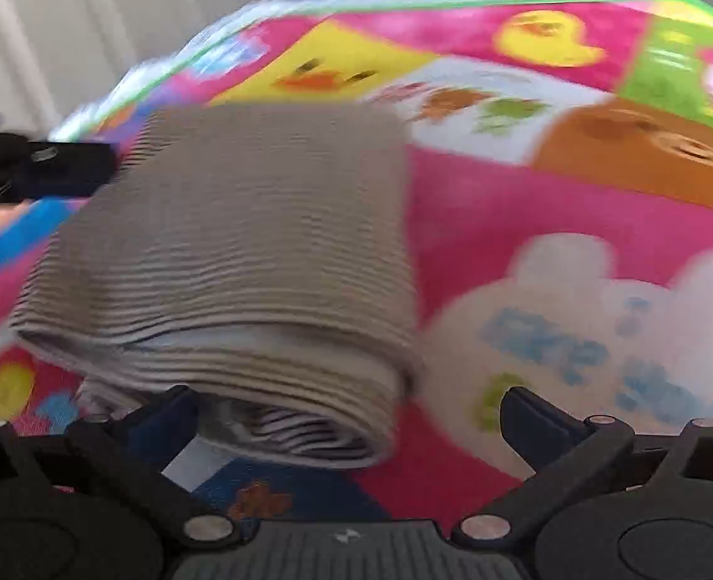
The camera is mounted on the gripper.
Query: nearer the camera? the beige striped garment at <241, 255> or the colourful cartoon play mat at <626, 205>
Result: The beige striped garment is nearer the lens.
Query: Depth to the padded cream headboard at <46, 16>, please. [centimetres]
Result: I'd say 53.2cm.
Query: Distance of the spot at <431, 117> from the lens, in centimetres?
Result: About 32.6cm.
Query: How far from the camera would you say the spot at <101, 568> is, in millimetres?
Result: Estimated at 44mm.
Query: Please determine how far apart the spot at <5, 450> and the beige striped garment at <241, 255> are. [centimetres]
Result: Somewhere around 10.2cm.
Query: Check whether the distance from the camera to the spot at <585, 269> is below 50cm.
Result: Yes.
